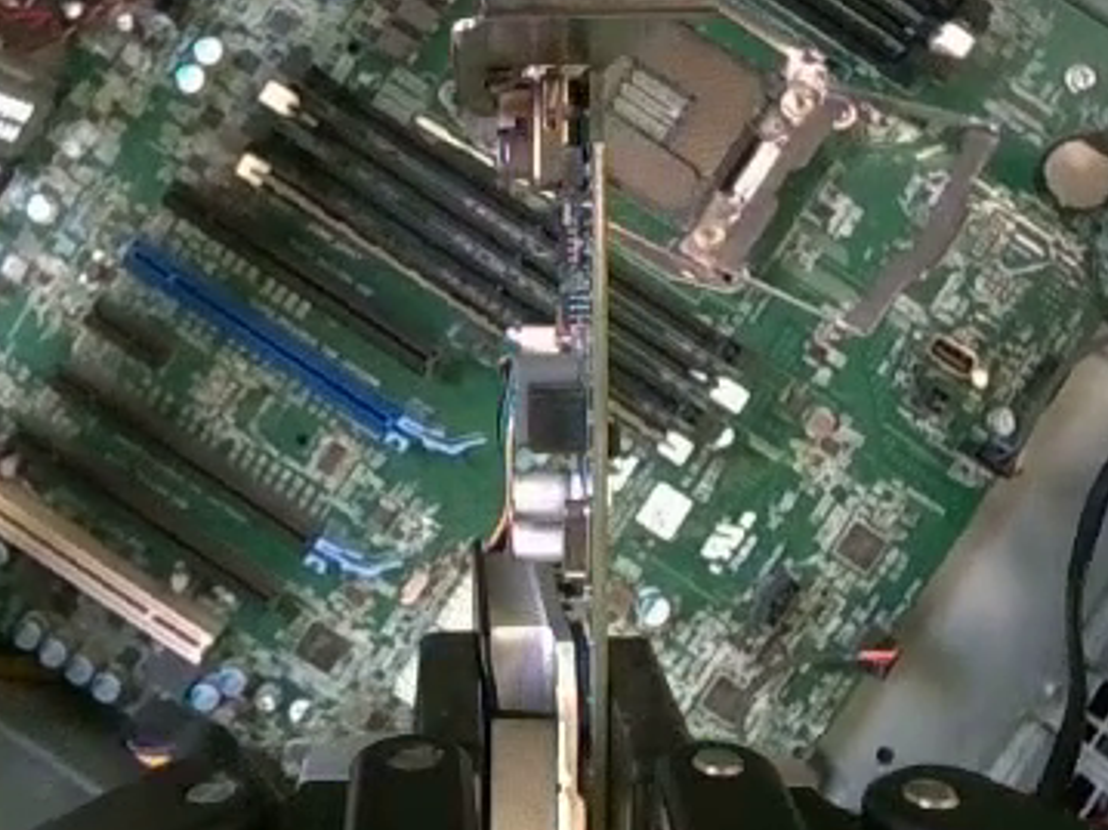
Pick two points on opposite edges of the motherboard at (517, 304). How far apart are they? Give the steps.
True size ≈ 28.9 cm
Endpoints: (88, 19), (928, 578)
Apparent size = √((928 − 88)² + (578 − 19)²) = 1009 px
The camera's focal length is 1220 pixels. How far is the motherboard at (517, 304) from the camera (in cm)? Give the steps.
Depth = focal length × true size ÷ apparent size = 1220 × 28.9 ÷ 1009 = 34.9 cm
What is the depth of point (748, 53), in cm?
34.4
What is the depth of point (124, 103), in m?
0.350
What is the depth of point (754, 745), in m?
0.345
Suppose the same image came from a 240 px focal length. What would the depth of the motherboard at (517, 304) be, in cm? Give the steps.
Depth = focal length × true size ÷ apparent size = 240 × 28.9 ÷ 1009 = 6.9 cm
